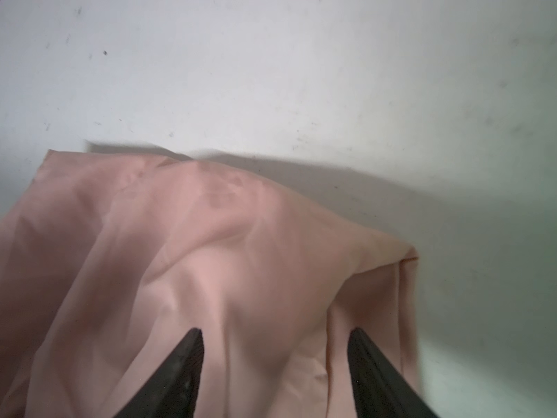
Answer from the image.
- The spot at pixel [538, 370] — depth? (in meters) Answer in JSON.
- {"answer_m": 0.121}
- How much farther into the scene does the spot at pixel [365, 116] lie than the spot at pixel [436, 402]? (in meters) Answer in JSON.
- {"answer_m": 0.036}
- Which has the larger distance to the camera, the spot at pixel [471, 284] or the spot at pixel [321, 70]? Answer in JSON.
- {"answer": "spot at pixel [321, 70]"}
